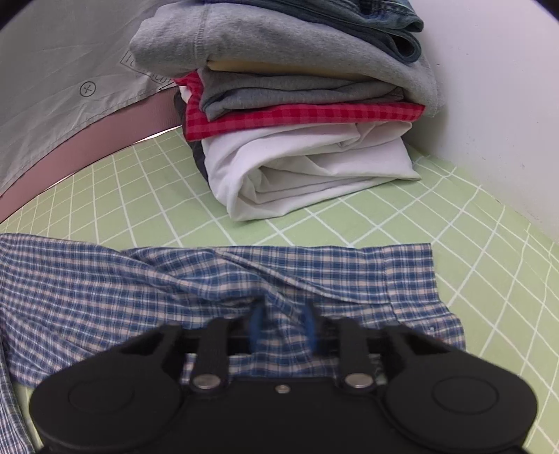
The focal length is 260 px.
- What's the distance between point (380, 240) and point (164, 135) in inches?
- As the crow flies, point (380, 240) to point (164, 135) is 14.6 inches.
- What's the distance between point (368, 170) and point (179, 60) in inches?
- As the crow flies, point (368, 170) to point (179, 60) is 8.1 inches.
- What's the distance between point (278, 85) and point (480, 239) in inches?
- As the crow flies, point (278, 85) to point (480, 239) is 9.8 inches.
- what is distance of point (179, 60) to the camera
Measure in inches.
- The camera depth at point (179, 60) is 5.7 inches.
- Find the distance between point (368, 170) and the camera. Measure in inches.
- Looking through the camera, point (368, 170) is about 10.0 inches away.
